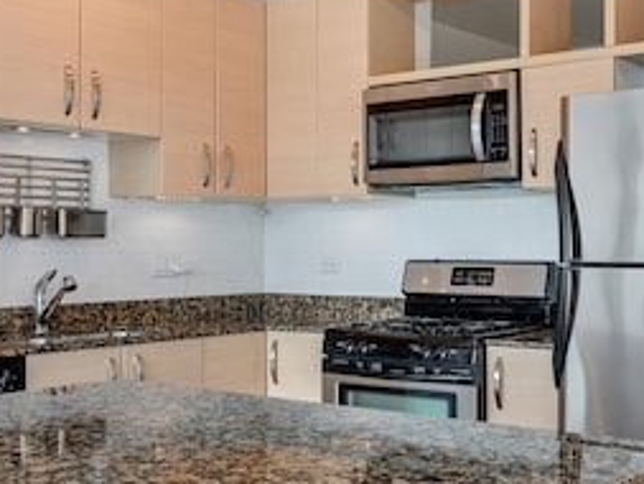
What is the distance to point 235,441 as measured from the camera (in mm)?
1758

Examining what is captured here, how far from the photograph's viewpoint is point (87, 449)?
5.64 ft

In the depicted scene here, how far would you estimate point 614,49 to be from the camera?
11.3 ft

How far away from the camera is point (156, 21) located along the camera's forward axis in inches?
160

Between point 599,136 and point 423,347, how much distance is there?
1.02 metres

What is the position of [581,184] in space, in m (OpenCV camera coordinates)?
(0.85, -0.19, 3.14)

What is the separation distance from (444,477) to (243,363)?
9.44 feet

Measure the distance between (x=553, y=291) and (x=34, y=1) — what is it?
7.55 ft

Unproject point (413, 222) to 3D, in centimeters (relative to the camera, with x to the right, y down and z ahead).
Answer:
(44, -9, 461)

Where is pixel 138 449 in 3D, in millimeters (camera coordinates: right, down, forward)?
(-304, 349, 1712)

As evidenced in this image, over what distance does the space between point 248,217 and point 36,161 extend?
4.08 feet

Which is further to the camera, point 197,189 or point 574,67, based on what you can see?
point 197,189

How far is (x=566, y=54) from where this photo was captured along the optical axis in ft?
11.8

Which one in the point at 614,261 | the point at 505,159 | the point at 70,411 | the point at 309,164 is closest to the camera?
the point at 70,411

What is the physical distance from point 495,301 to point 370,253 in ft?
2.52

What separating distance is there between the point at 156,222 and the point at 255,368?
78cm

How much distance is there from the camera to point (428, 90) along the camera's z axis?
398 centimetres

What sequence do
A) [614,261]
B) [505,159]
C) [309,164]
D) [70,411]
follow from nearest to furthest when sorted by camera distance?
1. [70,411]
2. [614,261]
3. [505,159]
4. [309,164]

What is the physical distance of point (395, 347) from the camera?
12.0 feet

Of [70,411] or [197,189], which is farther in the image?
[197,189]

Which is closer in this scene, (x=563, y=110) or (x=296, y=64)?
(x=563, y=110)

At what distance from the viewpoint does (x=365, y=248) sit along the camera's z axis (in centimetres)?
476

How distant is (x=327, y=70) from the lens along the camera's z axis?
436 cm
